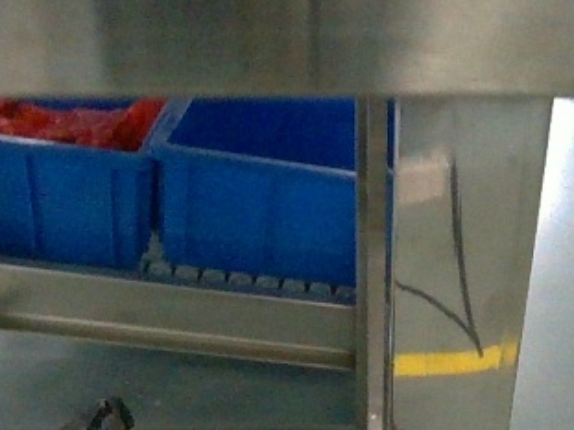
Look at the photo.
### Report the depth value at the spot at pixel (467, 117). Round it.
The depth is 19 cm.

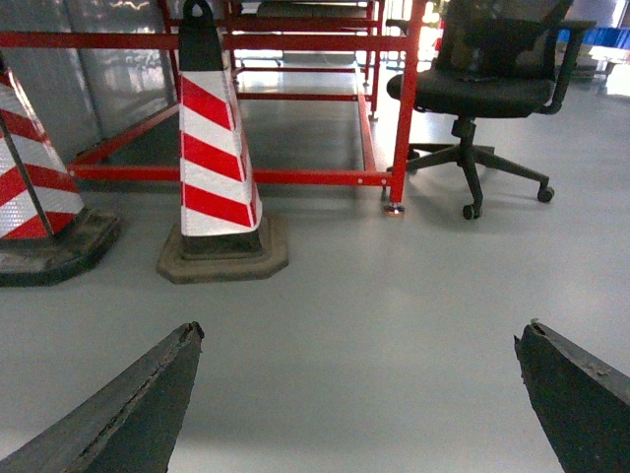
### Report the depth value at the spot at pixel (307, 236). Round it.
The depth is 129 cm.

